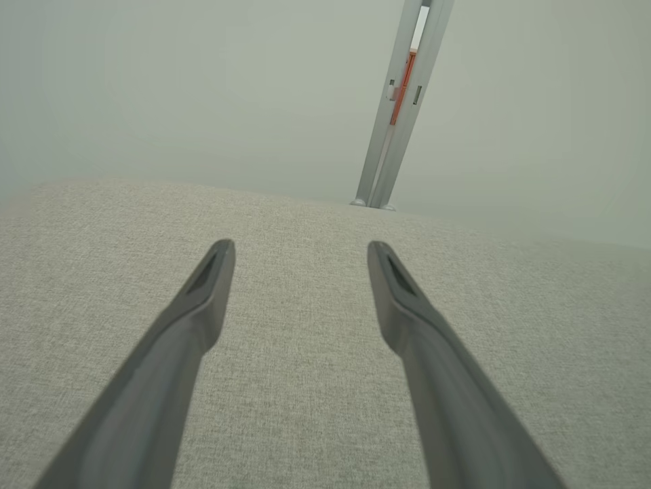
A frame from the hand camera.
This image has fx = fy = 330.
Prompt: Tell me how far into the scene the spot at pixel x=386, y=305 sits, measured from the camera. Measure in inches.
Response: Approximately 3 in.

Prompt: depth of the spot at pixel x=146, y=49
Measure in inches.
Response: 23 in, roughly.

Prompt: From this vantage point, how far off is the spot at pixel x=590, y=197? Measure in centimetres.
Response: The camera is 80 cm from the spot at pixel x=590, y=197.

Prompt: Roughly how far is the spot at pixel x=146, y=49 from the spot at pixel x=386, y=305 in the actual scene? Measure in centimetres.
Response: Somewhere around 72 cm.

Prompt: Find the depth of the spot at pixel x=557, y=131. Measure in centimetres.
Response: That's 71 cm.

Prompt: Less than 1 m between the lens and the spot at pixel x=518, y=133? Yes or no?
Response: Yes

